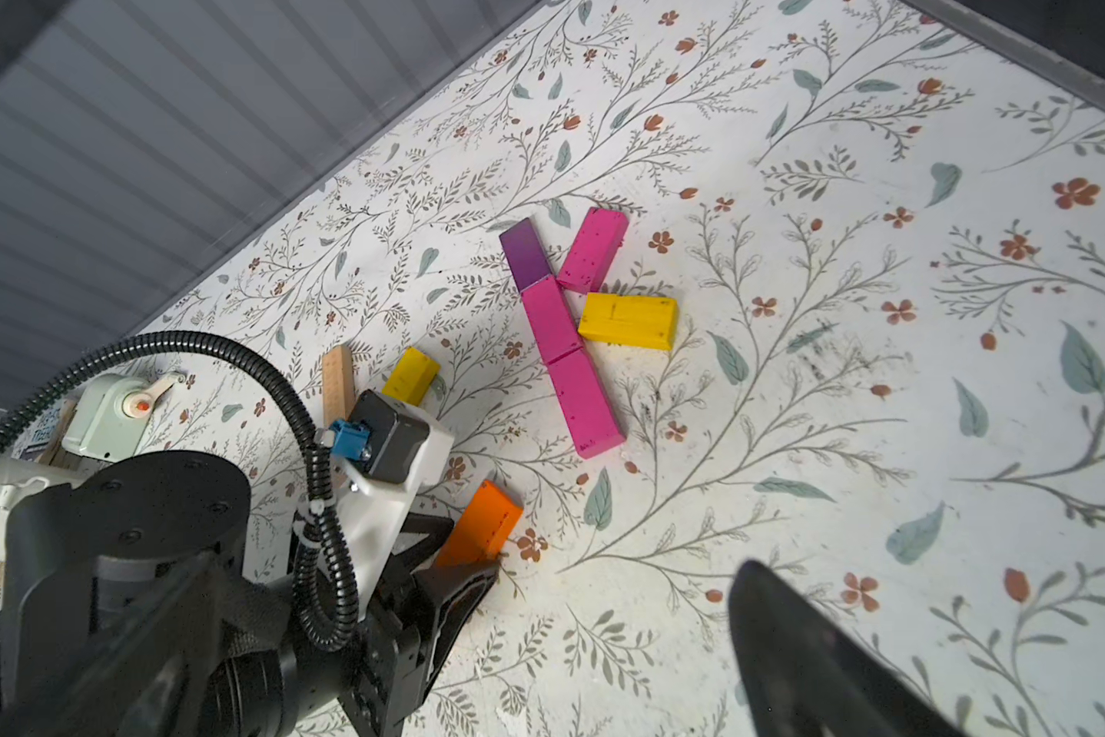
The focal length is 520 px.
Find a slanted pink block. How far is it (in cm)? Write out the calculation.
Position in the image: (547, 309)
Endpoints: (537, 282), (563, 355)
Apparent size = sqrt((563 - 537)^2 + (355 - 282)^2) = 77 px
Physical size: about 5.8 cm
Distance from the camera = focal length * physical size / apparent size = 520 * 5.8 / 77 = 39.2 cm
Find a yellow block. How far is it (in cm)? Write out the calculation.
Position in the image: (624, 318)
Endpoints: (583, 313), (676, 325)
Apparent size = sqrt((676 - 583)^2 + (325 - 313)^2) = 94 px
Physical size: about 6.0 cm
Distance from the camera = focal length * physical size / apparent size = 520 * 6.0 / 94 = 33.2 cm
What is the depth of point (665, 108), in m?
0.41
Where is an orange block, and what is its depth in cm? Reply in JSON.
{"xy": [491, 517], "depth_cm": 33.0}
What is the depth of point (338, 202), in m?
0.61
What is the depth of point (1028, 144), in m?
0.28
